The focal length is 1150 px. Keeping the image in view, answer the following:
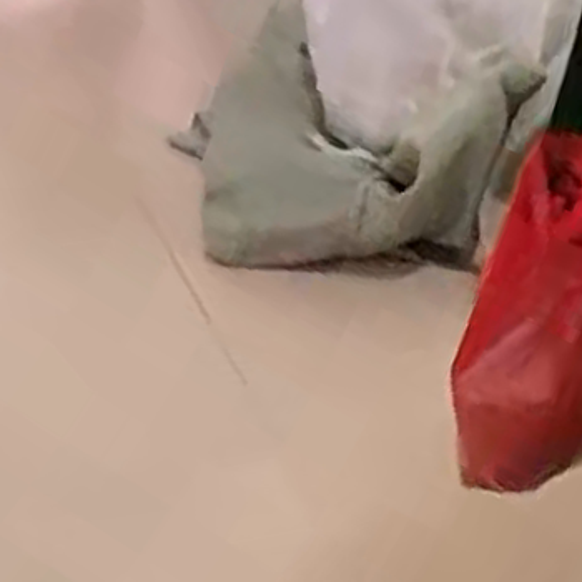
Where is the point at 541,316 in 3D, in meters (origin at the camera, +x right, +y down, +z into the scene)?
(0.143, 0.015, 0.651)

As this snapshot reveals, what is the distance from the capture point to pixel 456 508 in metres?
1.133

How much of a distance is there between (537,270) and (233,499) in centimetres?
51.3

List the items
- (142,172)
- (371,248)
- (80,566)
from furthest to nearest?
(142,172)
(371,248)
(80,566)

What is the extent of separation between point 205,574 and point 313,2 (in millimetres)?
615

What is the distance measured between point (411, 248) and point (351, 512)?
0.865 feet

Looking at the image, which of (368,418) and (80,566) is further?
(368,418)

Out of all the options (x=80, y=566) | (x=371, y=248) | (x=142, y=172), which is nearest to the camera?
(x=80, y=566)

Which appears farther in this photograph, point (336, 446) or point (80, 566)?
point (336, 446)

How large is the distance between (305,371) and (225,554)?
0.614 feet

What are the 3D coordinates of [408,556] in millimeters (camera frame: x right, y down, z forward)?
(116, 263, 1124)

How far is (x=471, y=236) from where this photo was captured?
3.670 feet

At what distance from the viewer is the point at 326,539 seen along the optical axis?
1.102 meters

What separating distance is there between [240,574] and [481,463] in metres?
0.457

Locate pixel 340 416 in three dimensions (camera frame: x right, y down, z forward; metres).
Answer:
(0.048, 0.121, 1.102)

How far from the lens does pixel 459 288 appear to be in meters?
1.138

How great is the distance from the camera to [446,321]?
3.742 feet

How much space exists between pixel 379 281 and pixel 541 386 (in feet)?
1.490

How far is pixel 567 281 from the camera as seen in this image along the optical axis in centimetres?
63.8

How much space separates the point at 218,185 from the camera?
121.1cm

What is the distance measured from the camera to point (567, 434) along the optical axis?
680 millimetres

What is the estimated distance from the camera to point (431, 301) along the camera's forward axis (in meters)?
1.133
